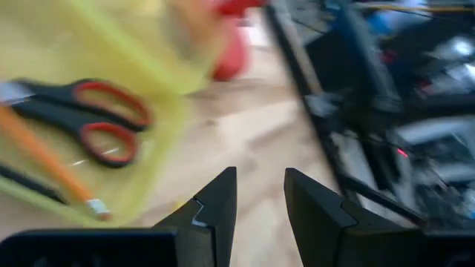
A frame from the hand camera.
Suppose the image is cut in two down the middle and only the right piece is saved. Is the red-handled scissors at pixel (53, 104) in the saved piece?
No.
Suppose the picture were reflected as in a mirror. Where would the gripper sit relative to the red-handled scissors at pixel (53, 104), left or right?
Left.
